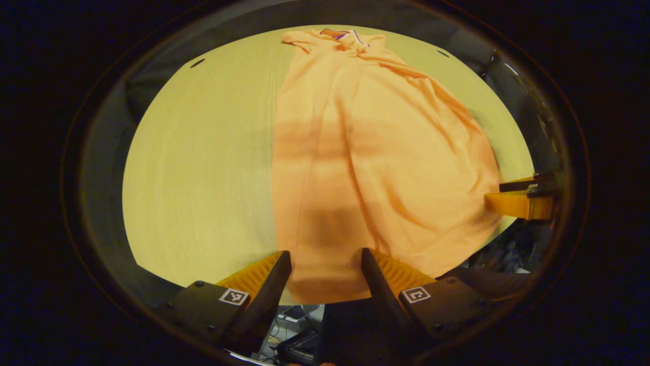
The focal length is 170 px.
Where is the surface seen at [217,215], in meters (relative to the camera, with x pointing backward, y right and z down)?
(-0.128, -0.103, 0.032)

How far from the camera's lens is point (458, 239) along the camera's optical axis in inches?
5.01

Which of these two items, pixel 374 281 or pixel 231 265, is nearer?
pixel 374 281

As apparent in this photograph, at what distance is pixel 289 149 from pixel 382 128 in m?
0.086

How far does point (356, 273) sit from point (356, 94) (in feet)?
0.637

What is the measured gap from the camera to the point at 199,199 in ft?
0.422

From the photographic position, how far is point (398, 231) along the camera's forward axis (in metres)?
0.128

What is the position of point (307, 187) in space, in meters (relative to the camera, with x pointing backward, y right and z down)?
(-0.131, -0.014, 0.002)

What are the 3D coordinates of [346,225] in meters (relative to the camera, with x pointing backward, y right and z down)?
(-0.130, 0.018, 0.037)

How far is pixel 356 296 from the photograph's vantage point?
124mm

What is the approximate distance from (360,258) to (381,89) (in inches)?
7.61

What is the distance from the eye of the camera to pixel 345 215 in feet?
0.429

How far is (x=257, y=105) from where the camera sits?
0.445ft

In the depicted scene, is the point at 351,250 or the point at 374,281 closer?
the point at 374,281

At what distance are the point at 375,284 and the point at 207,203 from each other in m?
0.163

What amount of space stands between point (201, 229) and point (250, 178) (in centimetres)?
8.5

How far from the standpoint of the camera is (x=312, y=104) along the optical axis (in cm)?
13.3

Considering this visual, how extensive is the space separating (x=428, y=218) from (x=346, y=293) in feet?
0.369

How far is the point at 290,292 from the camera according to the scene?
0.409 feet

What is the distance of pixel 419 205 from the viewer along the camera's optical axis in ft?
0.423

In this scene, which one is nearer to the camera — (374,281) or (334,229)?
(374,281)
